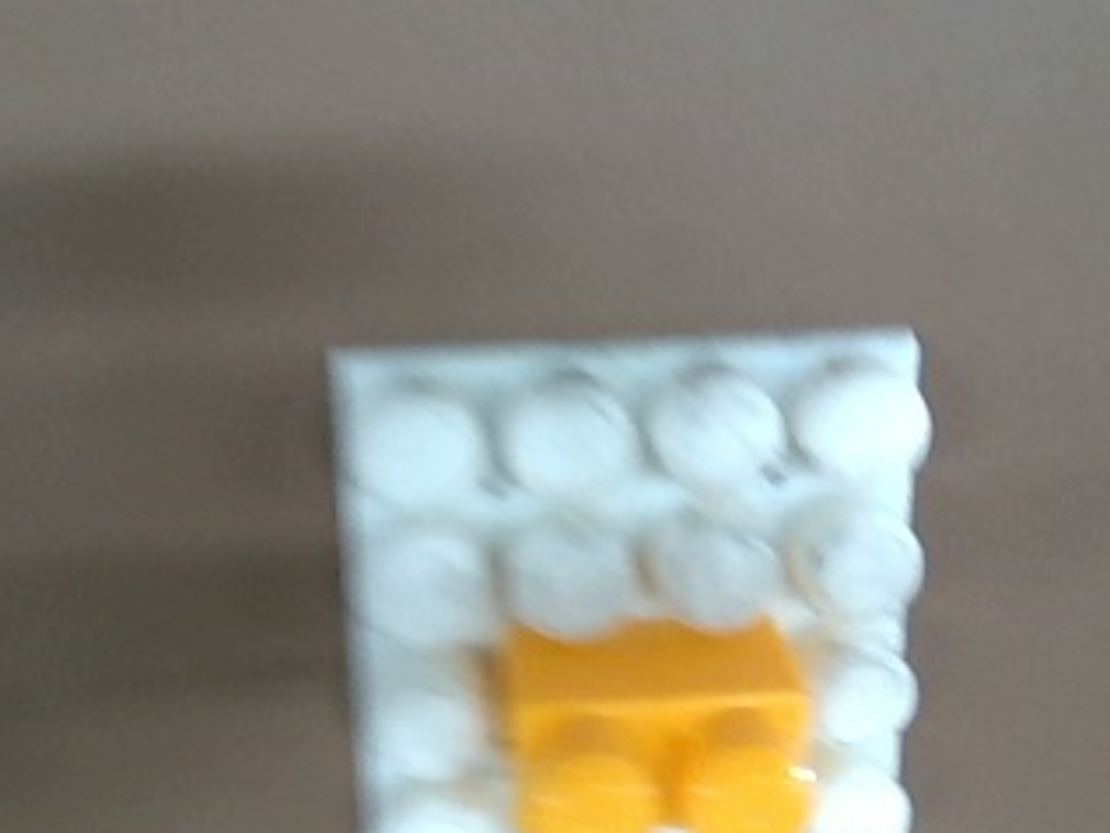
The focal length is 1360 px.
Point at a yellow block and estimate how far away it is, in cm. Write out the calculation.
Pixel: (663, 722)
Edge pixels: (511, 750), (805, 737)
Apparent span = √((805 − 511)² + (750 − 737)²) = 294 px
Physical span ≈ 5.8 cm
Distance = focal length × physical span ÷ apparent span = 1360 × 5.8 ÷ 294 = 26.8 cm
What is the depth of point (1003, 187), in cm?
29.6
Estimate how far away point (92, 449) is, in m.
0.296
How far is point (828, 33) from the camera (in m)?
0.285
